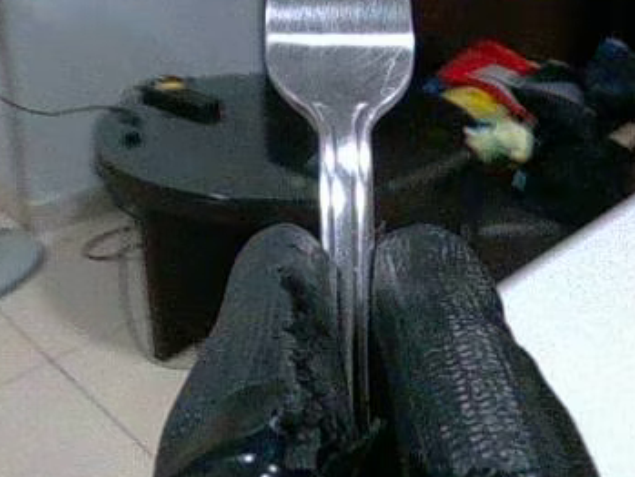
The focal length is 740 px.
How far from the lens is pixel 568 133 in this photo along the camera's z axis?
109.1 centimetres

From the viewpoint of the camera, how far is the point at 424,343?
0.07 m

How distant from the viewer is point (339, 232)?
99 millimetres

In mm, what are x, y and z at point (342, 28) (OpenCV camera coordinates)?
(4, -34, 117)

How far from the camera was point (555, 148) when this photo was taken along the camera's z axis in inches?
43.51

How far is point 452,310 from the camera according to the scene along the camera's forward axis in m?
0.07

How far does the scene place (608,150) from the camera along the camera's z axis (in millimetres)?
1113

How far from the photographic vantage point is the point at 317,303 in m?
0.08

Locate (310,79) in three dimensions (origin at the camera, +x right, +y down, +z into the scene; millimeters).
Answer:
(-1, -25, 114)

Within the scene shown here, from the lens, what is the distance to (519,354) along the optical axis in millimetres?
70

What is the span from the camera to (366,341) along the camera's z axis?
0.09m

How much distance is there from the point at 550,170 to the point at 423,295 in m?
1.10

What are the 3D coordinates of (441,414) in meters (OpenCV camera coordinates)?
(0.010, 0.015, 0.063)
